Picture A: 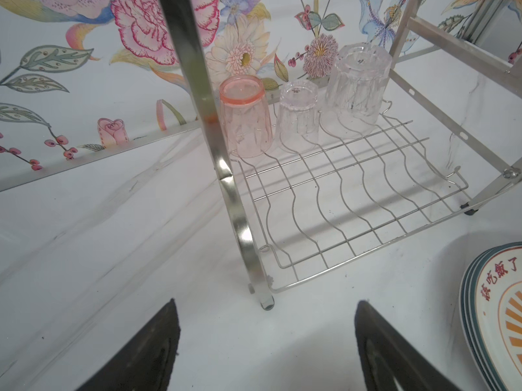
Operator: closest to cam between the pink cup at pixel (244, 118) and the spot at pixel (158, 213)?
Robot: the pink cup at pixel (244, 118)
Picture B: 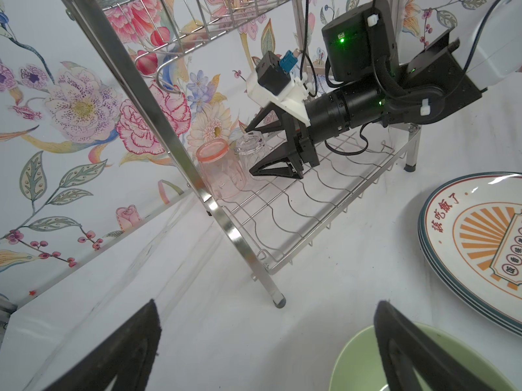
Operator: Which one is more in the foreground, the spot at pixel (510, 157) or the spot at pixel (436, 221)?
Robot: the spot at pixel (436, 221)
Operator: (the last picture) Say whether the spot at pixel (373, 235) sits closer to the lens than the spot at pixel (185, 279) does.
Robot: yes
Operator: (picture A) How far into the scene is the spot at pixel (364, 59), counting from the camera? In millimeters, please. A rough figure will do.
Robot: ~266 mm
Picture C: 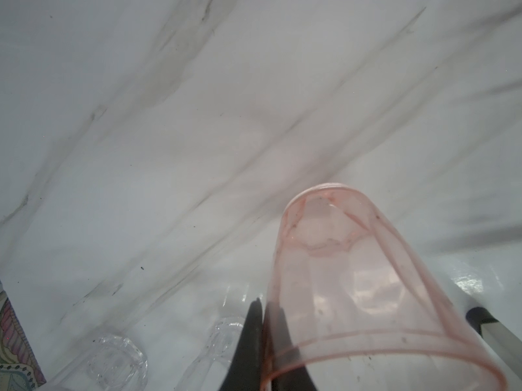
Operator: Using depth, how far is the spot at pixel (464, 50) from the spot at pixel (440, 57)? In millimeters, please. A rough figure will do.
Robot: ~14 mm
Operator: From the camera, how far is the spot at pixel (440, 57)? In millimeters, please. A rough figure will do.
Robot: ~132 mm
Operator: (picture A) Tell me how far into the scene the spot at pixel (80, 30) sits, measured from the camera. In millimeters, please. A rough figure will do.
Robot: ~307 mm
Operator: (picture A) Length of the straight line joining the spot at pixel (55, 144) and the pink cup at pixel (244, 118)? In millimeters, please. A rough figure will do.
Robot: ~372 mm
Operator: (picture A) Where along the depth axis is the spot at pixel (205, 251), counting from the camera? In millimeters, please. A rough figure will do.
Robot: ~300 mm
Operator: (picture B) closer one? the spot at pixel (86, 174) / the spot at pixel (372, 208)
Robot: the spot at pixel (372, 208)
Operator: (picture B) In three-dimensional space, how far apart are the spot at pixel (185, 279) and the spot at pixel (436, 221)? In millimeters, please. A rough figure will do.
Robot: ~379 mm
